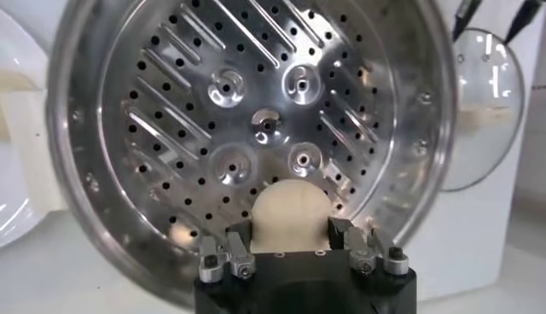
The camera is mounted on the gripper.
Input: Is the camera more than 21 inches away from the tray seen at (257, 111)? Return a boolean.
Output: False
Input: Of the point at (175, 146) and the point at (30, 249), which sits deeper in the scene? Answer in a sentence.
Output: The point at (30, 249) is farther.
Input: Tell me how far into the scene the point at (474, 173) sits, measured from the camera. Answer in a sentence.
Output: It's roughly 20.6 inches from the lens.
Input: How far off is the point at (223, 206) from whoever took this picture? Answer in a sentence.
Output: I'd say 10.9 inches.
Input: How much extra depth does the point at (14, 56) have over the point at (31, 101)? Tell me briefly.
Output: Around 5.1 inches, I think.
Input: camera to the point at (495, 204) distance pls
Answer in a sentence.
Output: That's 22.2 inches.
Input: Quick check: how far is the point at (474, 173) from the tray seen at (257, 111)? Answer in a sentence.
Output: It comes to 18.6 inches.
